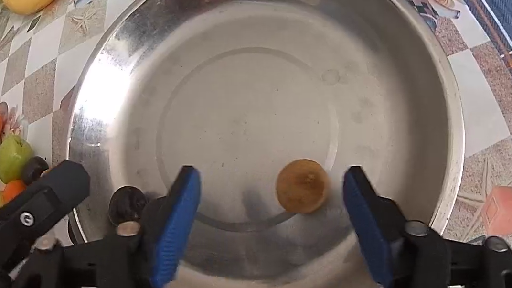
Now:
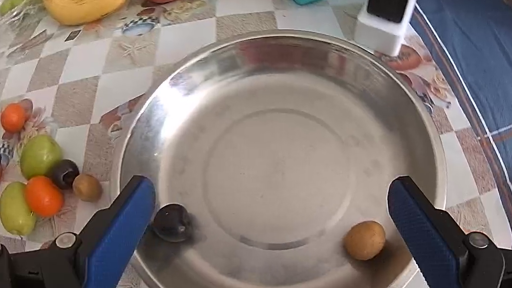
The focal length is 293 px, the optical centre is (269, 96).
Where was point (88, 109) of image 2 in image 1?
[50, 96]
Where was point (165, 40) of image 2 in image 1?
[112, 1]
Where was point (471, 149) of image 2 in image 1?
[494, 72]
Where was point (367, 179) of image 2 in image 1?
[355, 126]
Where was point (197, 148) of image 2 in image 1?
[149, 116]
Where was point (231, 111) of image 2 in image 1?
[182, 64]
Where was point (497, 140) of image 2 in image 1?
out of view
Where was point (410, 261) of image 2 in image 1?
hidden
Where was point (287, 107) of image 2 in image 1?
[246, 45]
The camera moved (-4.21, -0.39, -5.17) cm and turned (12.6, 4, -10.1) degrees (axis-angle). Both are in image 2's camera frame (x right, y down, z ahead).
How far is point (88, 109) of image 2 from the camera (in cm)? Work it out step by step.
Same point in image 1: (50, 96)
Lens distortion: too large to triangulate
Depth ~ 26.2 cm
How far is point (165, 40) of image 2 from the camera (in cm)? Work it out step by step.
Same point in image 1: (112, 1)
Lens distortion: too large to triangulate
Depth ~ 30.9 cm
